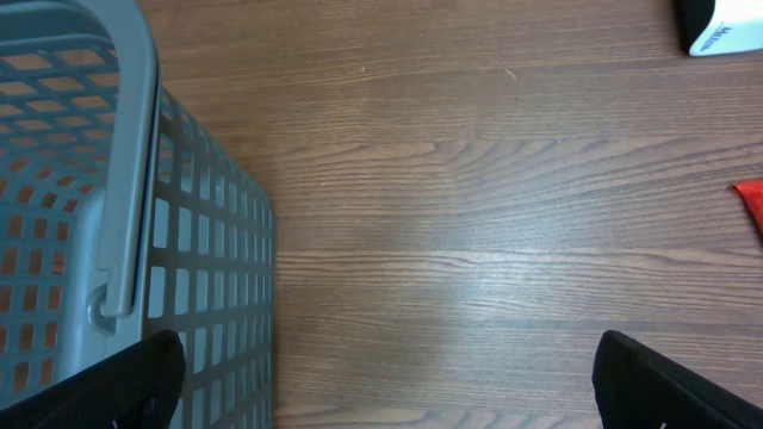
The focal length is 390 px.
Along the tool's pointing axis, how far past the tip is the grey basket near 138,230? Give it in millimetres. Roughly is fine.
About 70 millimetres
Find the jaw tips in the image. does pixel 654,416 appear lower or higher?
Lower
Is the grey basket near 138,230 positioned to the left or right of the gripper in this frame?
Left
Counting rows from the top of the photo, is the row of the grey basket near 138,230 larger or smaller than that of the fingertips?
Smaller
